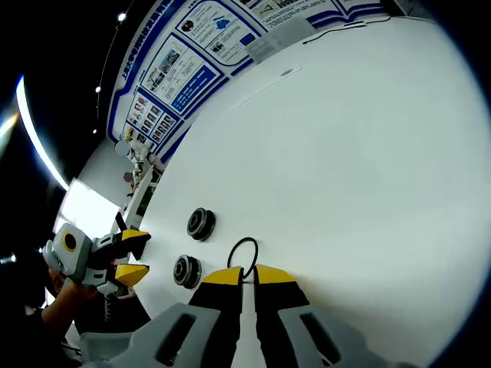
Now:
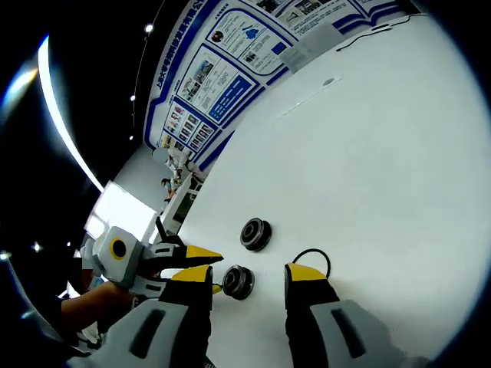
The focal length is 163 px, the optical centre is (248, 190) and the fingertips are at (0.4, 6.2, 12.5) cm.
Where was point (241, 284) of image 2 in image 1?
[188, 273]
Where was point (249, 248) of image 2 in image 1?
[195, 237]
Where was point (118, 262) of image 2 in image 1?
[70, 254]
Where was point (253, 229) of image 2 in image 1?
[197, 219]
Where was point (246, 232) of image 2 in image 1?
[191, 222]
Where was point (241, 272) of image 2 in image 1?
[187, 261]
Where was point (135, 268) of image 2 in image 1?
[86, 260]
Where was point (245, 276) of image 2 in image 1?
[191, 265]
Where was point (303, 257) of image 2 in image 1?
[240, 247]
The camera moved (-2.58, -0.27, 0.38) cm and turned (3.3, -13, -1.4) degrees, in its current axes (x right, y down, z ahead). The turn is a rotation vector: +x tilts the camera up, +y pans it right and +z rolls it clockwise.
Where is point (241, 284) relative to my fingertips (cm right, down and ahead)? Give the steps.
Match in image 1: (188, 273)
Lens distortion: too large to triangulate
Estimated depth ≈ 15.9 cm
Right of the camera ≈ -0.8 cm
Down from the camera ≈ 10.4 cm
From the fingertips = (right, down, depth) − fingertips = (-0.8, 10.4, 15.9) − (0.4, 6.2, 12.5) = (-1.2, 4.2, 3.4) cm
If I closed now, would that point be between the fingertips? no
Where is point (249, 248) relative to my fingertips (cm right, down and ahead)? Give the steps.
Match in image 1: (195, 237)
Lens distortion: too large to triangulate
Estimated depth ≈ 19.6 cm
Right of the camera ≈ 0.1 cm
Down from the camera ≈ 7.3 cm
From the fingertips = (right, down, depth) − fingertips = (0.1, 7.3, 19.6) − (0.4, 6.2, 12.5) = (-0.3, 1.1, 7.1) cm
If I closed now, would that point be between the fingertips? no
